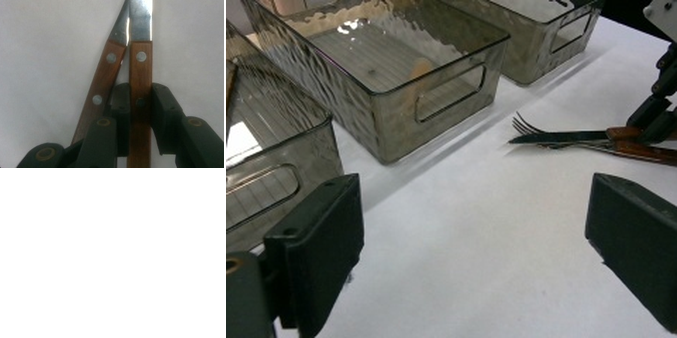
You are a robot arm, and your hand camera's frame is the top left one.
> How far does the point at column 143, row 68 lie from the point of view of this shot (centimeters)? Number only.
8.3
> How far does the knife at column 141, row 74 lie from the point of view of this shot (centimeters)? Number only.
8.3
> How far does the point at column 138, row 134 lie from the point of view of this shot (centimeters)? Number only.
8.5
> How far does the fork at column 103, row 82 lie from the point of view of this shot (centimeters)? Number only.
8.9
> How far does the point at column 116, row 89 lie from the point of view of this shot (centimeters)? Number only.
8.7
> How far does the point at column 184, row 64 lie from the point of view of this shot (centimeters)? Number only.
10.6
